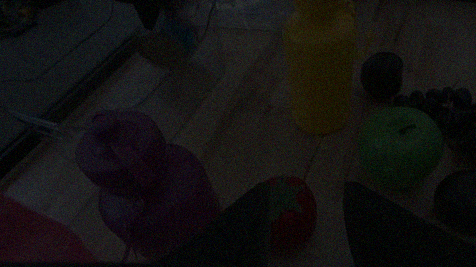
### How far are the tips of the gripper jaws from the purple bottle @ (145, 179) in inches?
Measured at the fingertips, my distance to the purple bottle @ (145, 179) is 4.0 inches.

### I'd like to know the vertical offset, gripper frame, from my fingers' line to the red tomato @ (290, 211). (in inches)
To line the gripper up with the red tomato @ (290, 211) in its own frame, it must move 3.8 inches down.

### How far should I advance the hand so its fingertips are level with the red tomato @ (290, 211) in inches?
For the fingertips to be even with the red tomato @ (290, 211), the arm must advance 5.5 inches.

